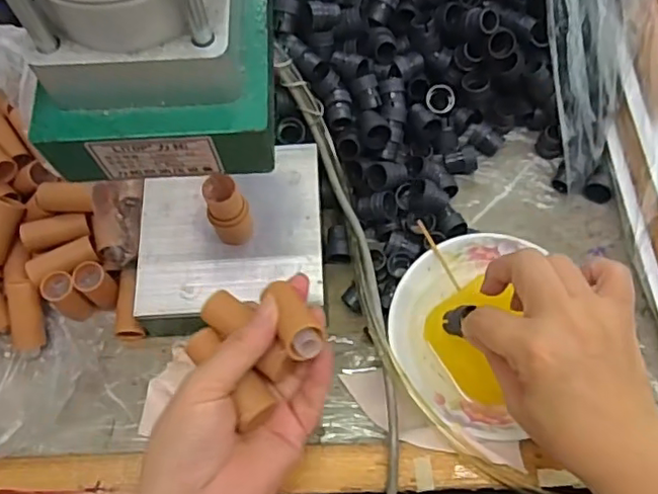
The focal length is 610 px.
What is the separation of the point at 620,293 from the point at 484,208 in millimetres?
149

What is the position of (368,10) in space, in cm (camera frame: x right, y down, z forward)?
(3.0, -17.6, 45.7)

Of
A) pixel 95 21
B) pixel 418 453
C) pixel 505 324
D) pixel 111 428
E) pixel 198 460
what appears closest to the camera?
pixel 95 21

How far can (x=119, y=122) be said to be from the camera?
237 millimetres

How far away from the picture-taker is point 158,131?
234mm

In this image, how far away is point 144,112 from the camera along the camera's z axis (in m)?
0.238

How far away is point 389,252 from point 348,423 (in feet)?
0.395

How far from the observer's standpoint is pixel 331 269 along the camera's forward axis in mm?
455

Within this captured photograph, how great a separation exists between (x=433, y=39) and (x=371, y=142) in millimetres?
93

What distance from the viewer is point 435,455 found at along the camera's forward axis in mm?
377

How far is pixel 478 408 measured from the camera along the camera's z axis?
395 millimetres

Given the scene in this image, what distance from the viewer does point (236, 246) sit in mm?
409

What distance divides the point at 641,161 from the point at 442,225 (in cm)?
14.9

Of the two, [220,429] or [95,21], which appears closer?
[95,21]

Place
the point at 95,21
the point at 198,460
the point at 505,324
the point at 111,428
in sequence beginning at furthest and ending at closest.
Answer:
the point at 111,428 > the point at 505,324 > the point at 198,460 > the point at 95,21

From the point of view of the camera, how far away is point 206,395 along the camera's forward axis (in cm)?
29.4

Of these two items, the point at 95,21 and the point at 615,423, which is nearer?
the point at 95,21

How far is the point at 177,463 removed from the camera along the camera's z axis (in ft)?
0.934

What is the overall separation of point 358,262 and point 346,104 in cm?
11.4

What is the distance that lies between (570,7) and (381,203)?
0.629ft

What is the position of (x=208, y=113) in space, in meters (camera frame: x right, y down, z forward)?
(-0.047, -0.051, 0.237)

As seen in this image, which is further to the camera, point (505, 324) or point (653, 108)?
point (653, 108)

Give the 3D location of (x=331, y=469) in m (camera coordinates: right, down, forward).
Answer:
(0.002, 0.137, 0.377)
